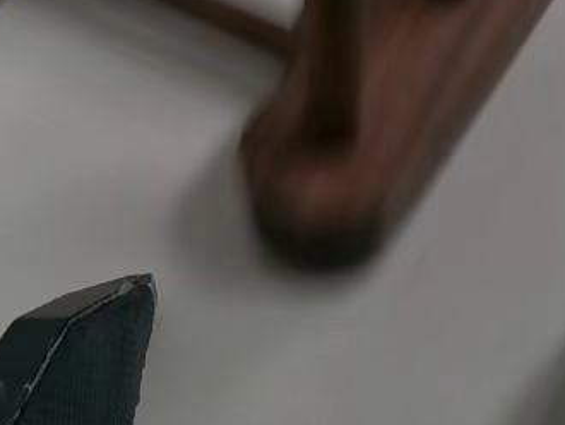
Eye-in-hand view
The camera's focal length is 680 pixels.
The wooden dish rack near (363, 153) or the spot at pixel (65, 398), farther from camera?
wooden dish rack near (363, 153)
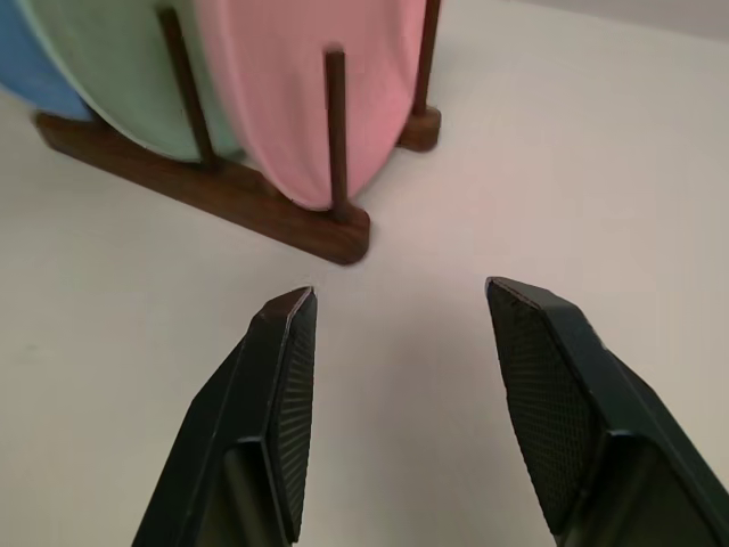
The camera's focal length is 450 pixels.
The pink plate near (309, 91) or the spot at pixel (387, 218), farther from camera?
spot at pixel (387, 218)
